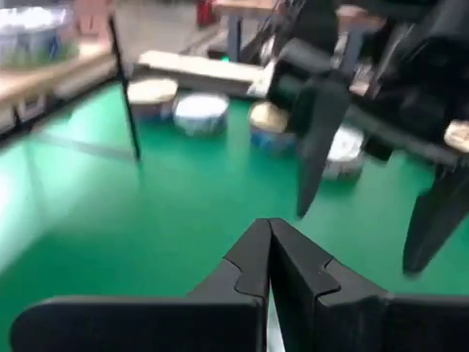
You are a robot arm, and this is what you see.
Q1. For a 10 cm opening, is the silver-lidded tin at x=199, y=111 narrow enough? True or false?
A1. true

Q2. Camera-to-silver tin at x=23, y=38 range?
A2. 25.6 cm

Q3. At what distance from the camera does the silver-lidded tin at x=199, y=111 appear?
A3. 46.2 cm

